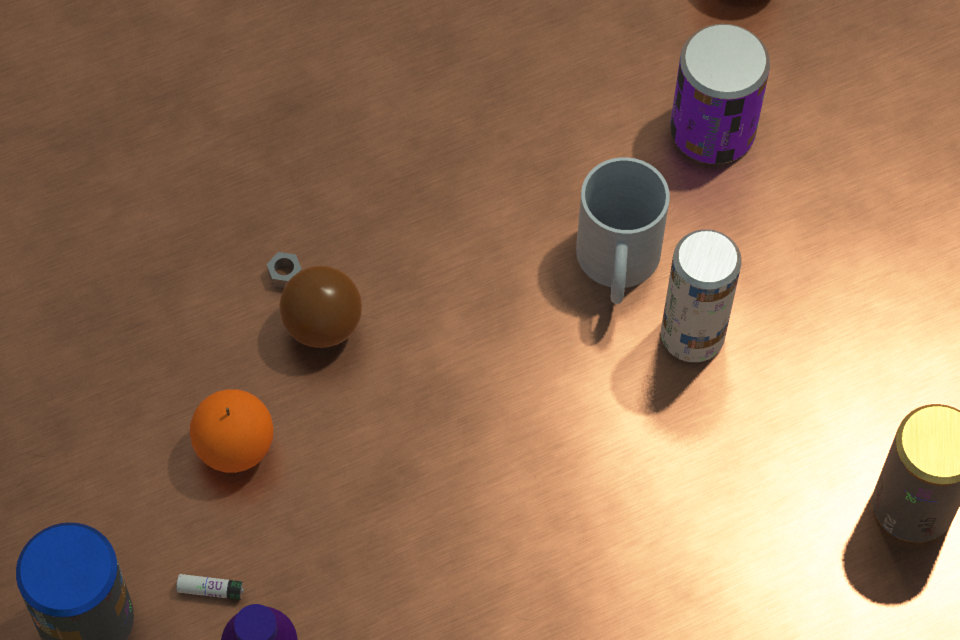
<question>Find the distance between the mug located at 622,207 and pixel 719,157. I need it in meters. Answer in JSON.</question>
<answer>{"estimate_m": 0.10}</answer>
<question>Check whether the distance from the camera to pixel 617,295 is below 4 metres. Answer in JSON.</question>
<answer>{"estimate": true}</answer>
<question>Can you tell how far the battery located at 210,586 is from the camera? I need it in meters. Answer in JSON.</question>
<answer>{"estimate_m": 1.83}</answer>
<question>Quick one: depth of the can located at 921,475? I need it in meters. Answer in JSON.</question>
<answer>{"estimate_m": 1.76}</answer>
<question>how far away is the mug located at 622,207 from the camera in this shot
I need it in meters. Answer in JSON.</question>
<answer>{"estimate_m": 1.99}</answer>
<question>Can you tell how far the nut located at 280,262 is from the camera? I need it in meters. Answer in JSON.</question>
<answer>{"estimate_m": 1.97}</answer>
